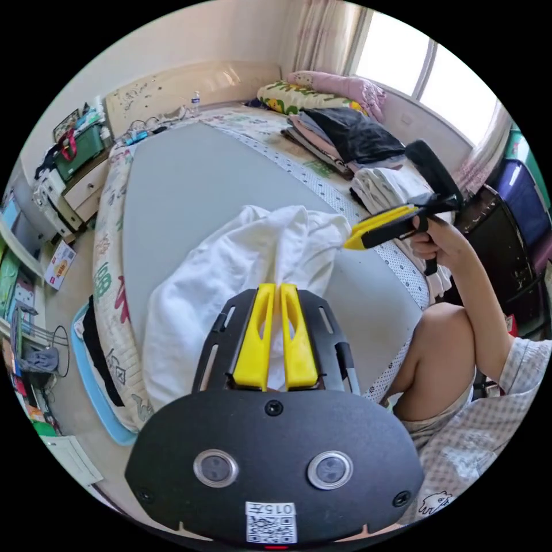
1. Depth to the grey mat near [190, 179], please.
15.5 in
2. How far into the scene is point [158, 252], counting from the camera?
11.2 in
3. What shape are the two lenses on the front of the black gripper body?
They are round.
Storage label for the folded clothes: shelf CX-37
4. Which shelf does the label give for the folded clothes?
Shelf CX-37
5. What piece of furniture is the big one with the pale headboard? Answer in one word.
Bed
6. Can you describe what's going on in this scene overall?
A person in a checked top is sitting at a bed and holding a black and yellow gripper, while another gripper of the same colours reaches in from the bottom of the view. A crumpled white cloth lies on the bed's grey surface, with folded clothes stacked to one side. Curtains hang by a bright window, and various belongings are piled around the room.
